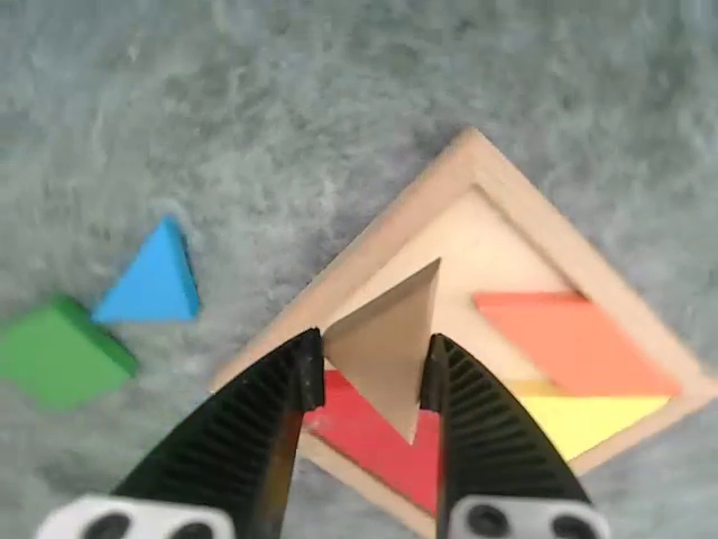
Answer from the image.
The blue triangle at [152, 280] is at a depth of 0.151 m.
The red triangle at [376, 442] is at a depth of 0.181 m.
Depth-wise, of the spot at [190, 24] and the yellow triangle at [585, 421], the nearer is the spot at [190, 24].
The distance of the blue triangle at [152, 280] from the green square at [55, 353] is about 0.046 m.
Given the green square at [55, 353] and the spot at [606, 158], the farther one from the lens is the green square at [55, 353].
